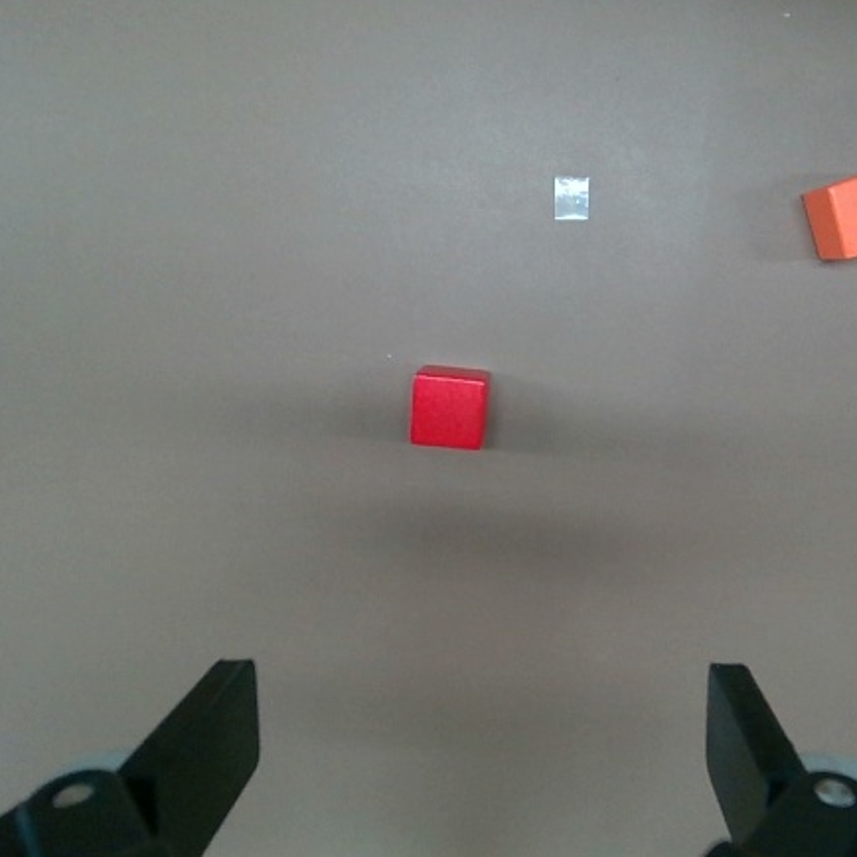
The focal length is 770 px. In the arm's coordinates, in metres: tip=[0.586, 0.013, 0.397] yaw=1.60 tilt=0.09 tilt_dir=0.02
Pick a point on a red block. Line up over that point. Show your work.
Red block: pixel (451, 393)
Spot straight below the gripper: (519, 379)
Error right in the image ≈ -0.045 m
Error up in the image ≈ -0.001 m
Image right, in the arm's axes = (cos(yaw), sin(yaw)) = (cos(1.60), sin(1.60)) = (-0.029, 1.000)
Image up, in the arm's axes = (-sin(yaw), cos(yaw)) = (-1.000, -0.029)
Move = error right × image right + error up × image up = -0.045 × (-0.029, 1.000) + (-0.001) × (-1.000, -0.029) = (0.002, -0.045) m
Target = tip + move = (0.586, 0.013) + (0.002, -0.045) = (0.588, -0.032) m
Length of the move = √(0.002² + (-0.045)²) = 0.045 m
Lined up before moving (within 0.02 m)? 0.045 ≥ 0.02, so no
